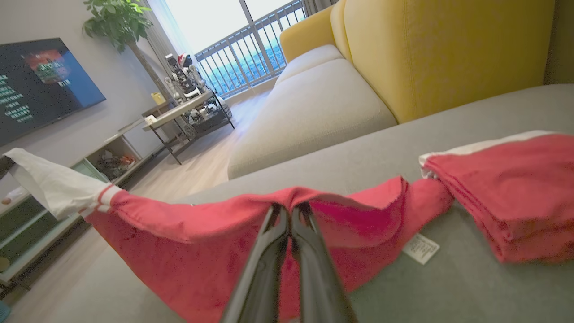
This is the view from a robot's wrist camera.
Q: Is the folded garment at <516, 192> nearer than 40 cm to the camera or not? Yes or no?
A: Yes.
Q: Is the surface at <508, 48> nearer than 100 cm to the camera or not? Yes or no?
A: Yes.
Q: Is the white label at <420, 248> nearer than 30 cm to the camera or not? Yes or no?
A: Yes.
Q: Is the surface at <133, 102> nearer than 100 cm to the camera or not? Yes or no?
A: No.
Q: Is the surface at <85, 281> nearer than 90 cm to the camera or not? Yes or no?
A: Yes.
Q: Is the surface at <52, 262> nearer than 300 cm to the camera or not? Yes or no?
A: Yes.
